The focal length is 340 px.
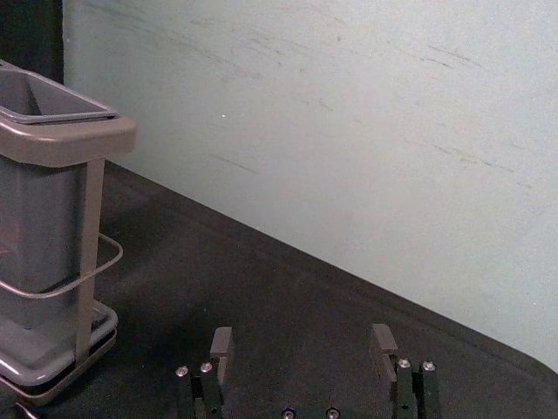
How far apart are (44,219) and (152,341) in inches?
5.42

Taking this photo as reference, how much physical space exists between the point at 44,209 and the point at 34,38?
0.777 meters

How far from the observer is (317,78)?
62.9 centimetres

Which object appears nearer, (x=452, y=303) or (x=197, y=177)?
(x=452, y=303)

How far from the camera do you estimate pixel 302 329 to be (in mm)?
315

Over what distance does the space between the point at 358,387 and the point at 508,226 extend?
1.610 ft

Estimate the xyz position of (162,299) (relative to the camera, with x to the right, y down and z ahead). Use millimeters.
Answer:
(-99, 76, 292)

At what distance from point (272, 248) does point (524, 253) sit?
0.502 metres

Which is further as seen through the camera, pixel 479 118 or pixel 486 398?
pixel 479 118

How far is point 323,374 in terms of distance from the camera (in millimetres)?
284

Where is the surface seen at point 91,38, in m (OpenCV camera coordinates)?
(-0.409, -0.375, 0.743)

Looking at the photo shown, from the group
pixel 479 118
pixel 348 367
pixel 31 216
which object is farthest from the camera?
pixel 479 118

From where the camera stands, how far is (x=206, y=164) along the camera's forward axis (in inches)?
30.14

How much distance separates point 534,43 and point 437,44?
13.4cm

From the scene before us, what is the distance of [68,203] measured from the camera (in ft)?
0.531

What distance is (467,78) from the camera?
1.817 feet

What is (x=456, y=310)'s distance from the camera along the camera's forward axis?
0.698 metres

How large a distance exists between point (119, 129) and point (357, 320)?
11.32 inches

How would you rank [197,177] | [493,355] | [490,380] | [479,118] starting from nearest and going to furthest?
1. [490,380]
2. [493,355]
3. [479,118]
4. [197,177]

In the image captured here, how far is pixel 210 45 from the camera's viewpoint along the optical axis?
0.669 metres

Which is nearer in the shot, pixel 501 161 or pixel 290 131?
pixel 501 161

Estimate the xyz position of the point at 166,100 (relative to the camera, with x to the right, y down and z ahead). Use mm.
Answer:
(-243, -237, 740)

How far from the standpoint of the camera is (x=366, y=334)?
33.6 centimetres
